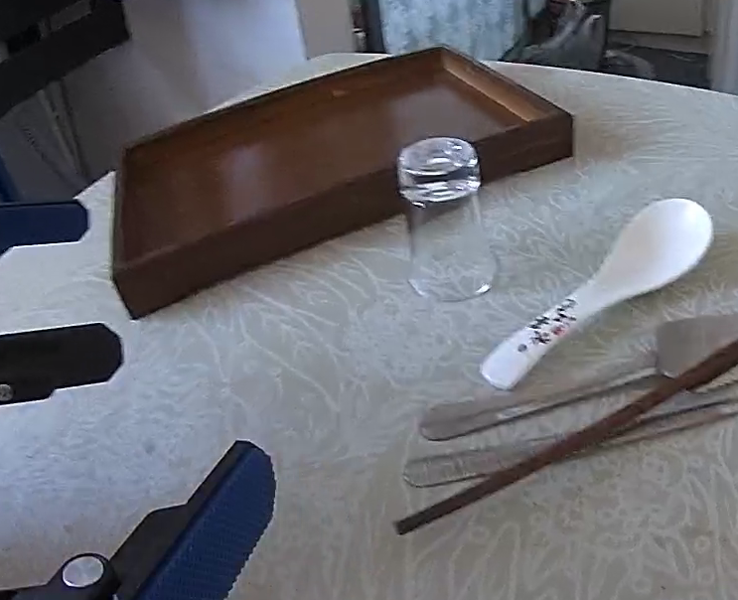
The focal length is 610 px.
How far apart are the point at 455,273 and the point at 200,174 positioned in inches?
8.57

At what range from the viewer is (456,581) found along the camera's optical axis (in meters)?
0.179

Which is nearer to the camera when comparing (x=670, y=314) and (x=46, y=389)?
(x=46, y=389)

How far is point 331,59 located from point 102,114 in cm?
80.8

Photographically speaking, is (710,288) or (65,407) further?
(65,407)

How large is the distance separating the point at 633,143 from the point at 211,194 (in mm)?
275

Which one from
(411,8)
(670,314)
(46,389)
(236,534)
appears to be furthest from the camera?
(411,8)

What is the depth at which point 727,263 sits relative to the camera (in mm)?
258

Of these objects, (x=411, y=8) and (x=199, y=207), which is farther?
(x=411, y=8)

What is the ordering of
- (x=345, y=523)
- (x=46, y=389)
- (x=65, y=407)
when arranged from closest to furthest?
1. (x=46, y=389)
2. (x=345, y=523)
3. (x=65, y=407)

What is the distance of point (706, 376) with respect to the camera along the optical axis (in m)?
0.206

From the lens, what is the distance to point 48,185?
1156 mm

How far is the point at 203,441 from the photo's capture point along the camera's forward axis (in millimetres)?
244

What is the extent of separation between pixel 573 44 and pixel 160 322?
1.691 meters

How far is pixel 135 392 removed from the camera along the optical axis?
0.896 feet

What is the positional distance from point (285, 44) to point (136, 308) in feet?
2.123

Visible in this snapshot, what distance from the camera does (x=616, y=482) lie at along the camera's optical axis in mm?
191

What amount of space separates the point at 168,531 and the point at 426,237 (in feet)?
0.640

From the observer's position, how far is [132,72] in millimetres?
1045

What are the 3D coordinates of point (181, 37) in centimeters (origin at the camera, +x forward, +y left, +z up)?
(93.1, 33.8, 42.6)

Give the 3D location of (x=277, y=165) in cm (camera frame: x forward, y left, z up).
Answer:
(39.2, 6.2, 8.6)

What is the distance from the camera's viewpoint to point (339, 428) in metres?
0.236

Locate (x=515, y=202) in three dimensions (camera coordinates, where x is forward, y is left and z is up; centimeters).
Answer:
(33.0, -8.1, 5.5)
